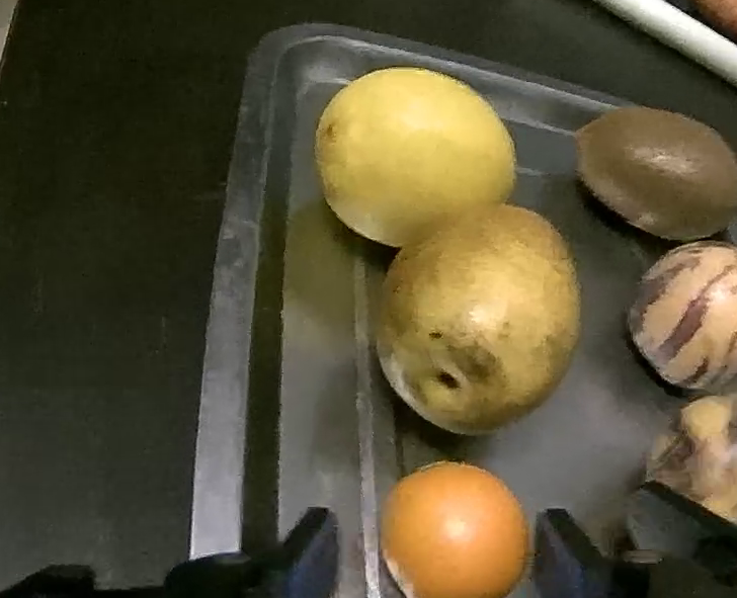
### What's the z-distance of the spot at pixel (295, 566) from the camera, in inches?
Somewhere near 4.4 in.

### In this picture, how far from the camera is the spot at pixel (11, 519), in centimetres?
16.0 cm or so.

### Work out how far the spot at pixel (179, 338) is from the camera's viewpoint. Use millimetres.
About 205 mm.

